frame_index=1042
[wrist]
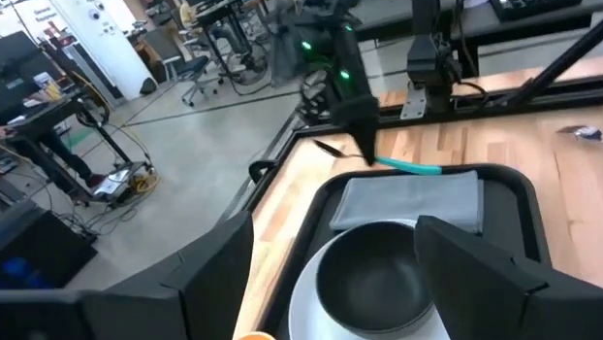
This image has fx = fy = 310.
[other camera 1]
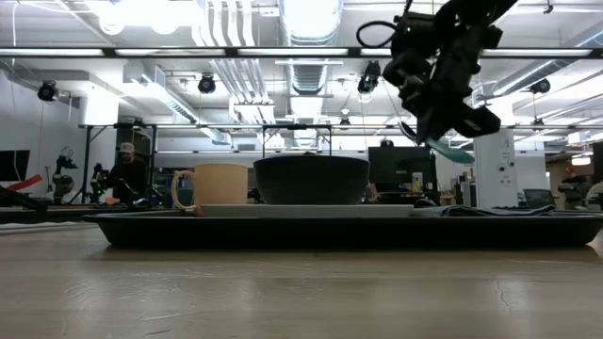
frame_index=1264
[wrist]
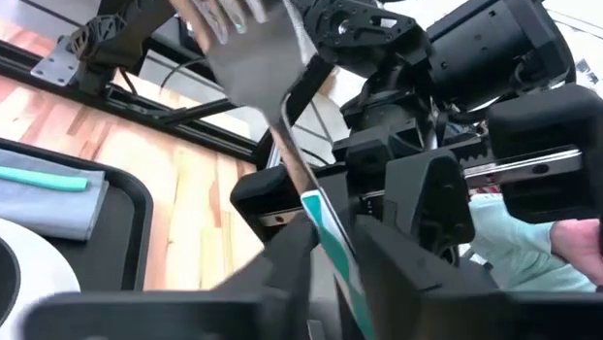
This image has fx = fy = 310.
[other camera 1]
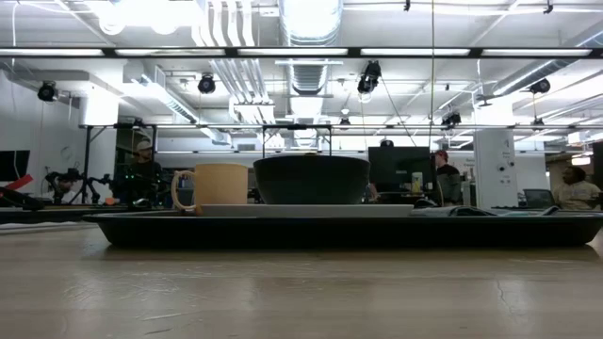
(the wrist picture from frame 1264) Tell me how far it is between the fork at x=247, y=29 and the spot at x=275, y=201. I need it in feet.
0.4 feet
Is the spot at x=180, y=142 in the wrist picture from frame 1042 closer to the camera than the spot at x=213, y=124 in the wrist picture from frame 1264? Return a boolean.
false
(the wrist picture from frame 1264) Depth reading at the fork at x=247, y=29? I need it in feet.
0.3 feet
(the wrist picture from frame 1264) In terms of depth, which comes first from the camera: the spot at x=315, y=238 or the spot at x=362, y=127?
the spot at x=315, y=238
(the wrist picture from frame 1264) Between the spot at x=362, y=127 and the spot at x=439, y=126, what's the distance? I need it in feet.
0.2 feet
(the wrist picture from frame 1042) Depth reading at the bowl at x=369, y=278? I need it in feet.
1.4 feet
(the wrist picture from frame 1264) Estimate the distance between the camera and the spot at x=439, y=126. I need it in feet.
0.7 feet
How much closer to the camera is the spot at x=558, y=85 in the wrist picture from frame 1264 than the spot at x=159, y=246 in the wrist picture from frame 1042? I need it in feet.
6.8 feet
